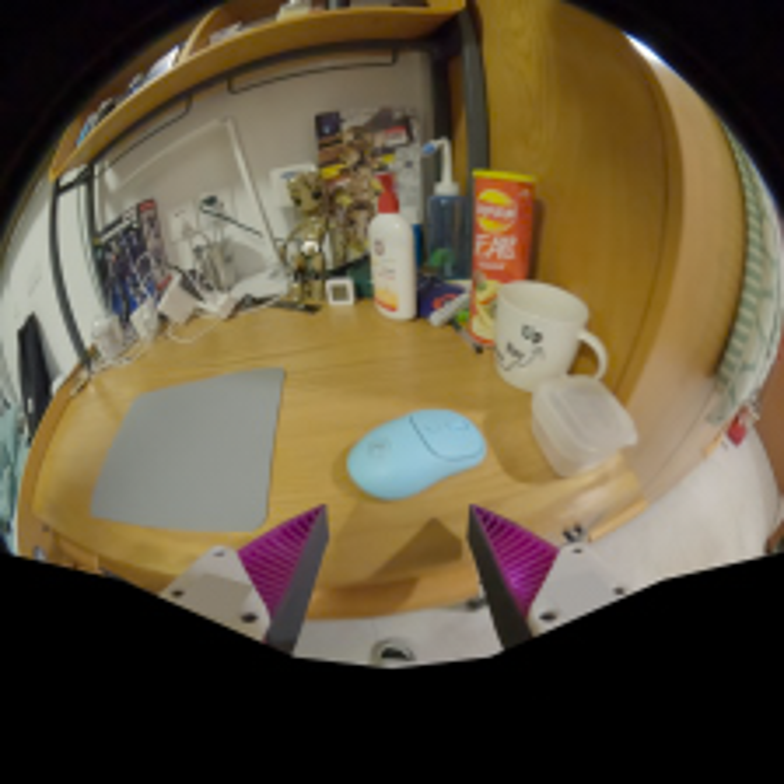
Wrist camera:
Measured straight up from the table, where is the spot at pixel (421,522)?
0.0cm
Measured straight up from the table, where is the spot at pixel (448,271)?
2.7cm
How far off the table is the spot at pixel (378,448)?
3.0cm
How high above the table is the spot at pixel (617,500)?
0.0cm
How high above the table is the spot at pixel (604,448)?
4.2cm
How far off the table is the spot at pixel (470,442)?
2.1cm
